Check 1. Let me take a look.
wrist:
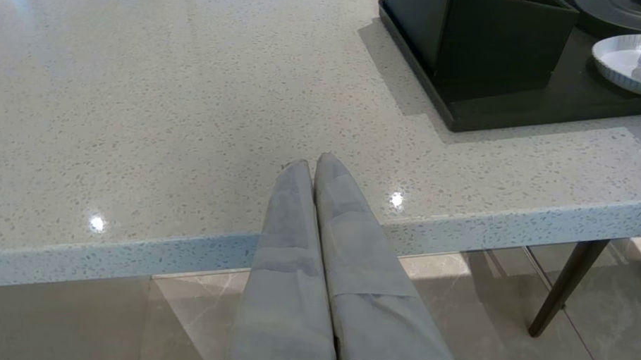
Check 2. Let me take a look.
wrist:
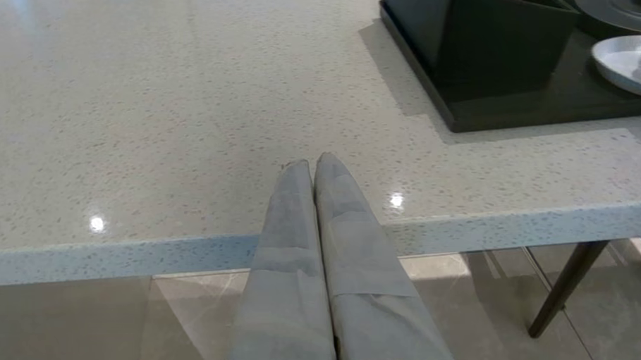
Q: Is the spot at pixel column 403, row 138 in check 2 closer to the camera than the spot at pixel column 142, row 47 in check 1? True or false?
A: True
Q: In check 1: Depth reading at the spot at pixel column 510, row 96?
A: Around 38.0 centimeters
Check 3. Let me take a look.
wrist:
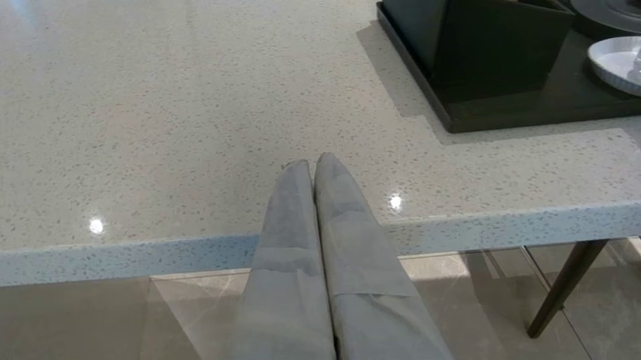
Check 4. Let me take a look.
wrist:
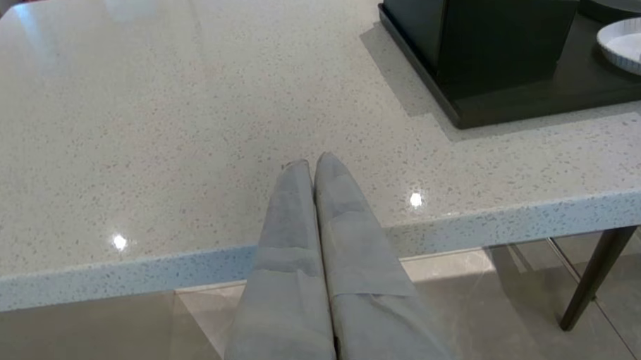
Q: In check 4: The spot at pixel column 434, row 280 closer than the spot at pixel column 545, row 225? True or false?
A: False
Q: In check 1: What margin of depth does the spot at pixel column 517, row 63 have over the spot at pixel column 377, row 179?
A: Around 7.9 centimeters
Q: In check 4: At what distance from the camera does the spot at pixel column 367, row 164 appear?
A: Around 37.6 centimeters
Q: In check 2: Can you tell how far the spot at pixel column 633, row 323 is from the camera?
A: Around 120.0 centimeters
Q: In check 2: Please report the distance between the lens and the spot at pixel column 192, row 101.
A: Around 34.6 centimeters
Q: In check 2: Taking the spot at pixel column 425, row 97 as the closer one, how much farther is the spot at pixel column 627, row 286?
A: Around 91.9 centimeters
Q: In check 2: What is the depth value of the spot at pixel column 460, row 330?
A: Around 115.8 centimeters
